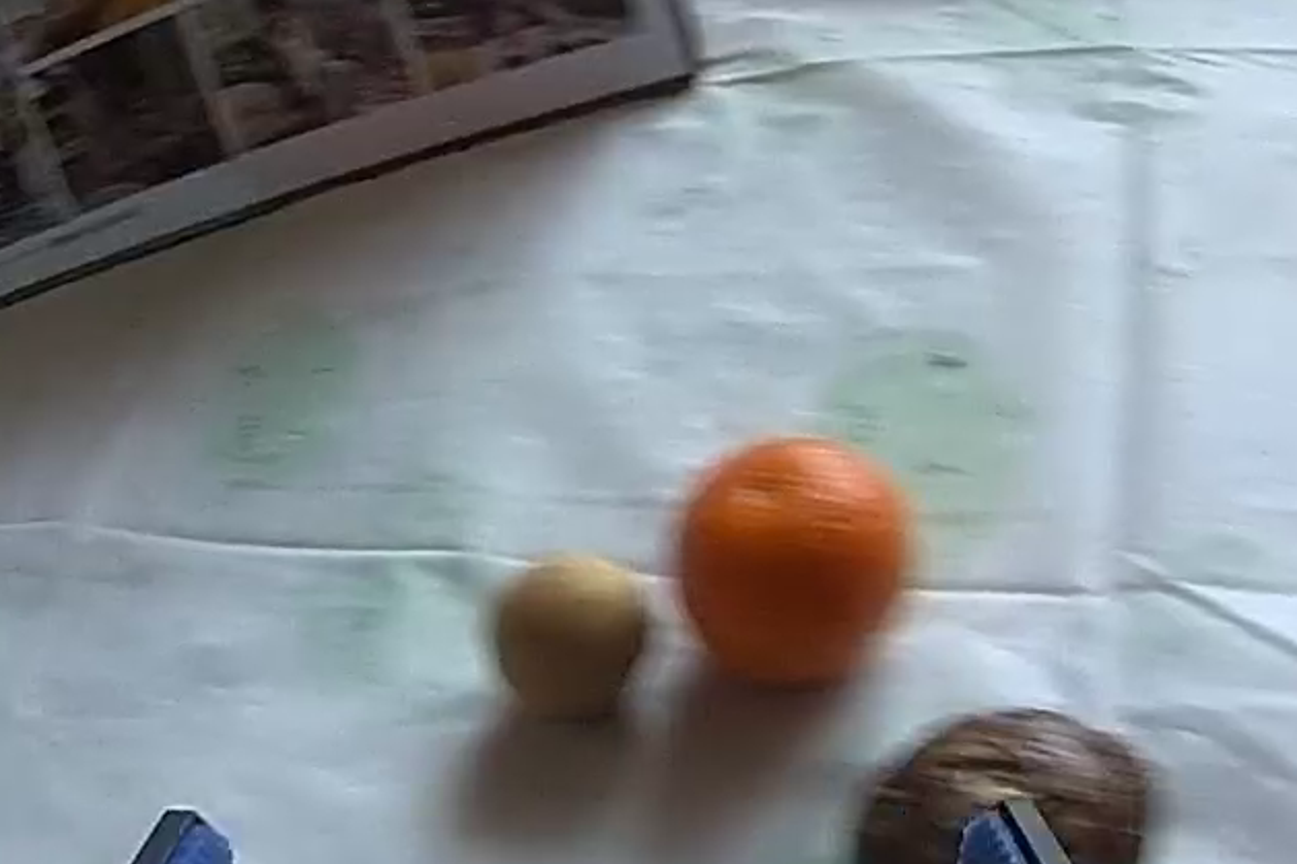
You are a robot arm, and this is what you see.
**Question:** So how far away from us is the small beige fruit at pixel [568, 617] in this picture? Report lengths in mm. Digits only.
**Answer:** 197

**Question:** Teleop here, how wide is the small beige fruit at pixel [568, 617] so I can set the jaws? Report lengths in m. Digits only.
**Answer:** 0.024

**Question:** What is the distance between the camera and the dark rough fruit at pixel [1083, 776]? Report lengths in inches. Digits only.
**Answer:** 5.8

